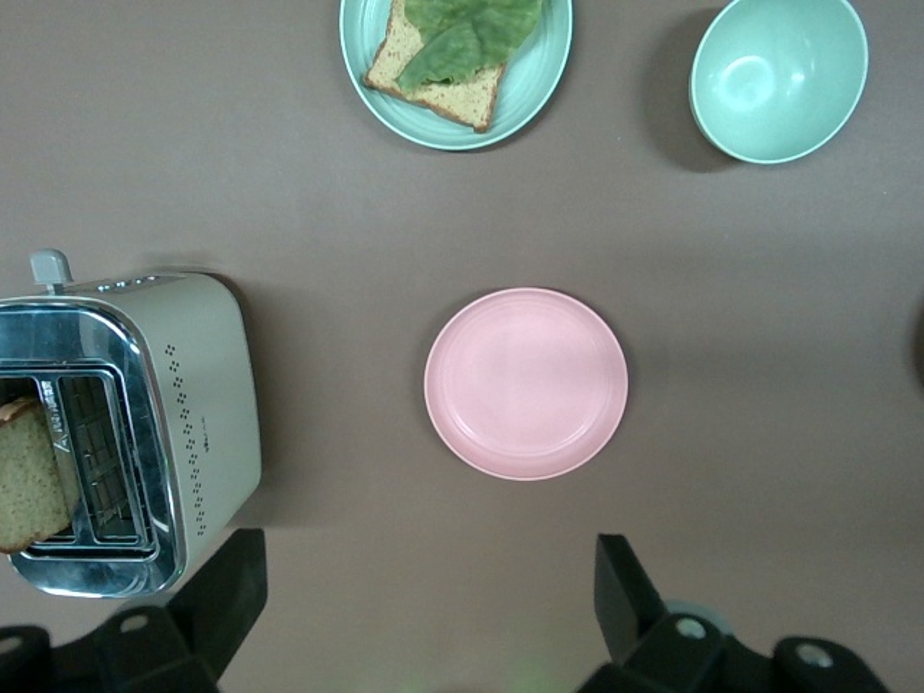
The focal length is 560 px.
Alignment to the pink plate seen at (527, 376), two components please: lateral and vertical. [m] Answer: 0.071 meters to the right, then 0.003 meters up
Along the direction of approach, how far does the pink plate lie ahead of the tips? [m] Answer: 0.406 meters
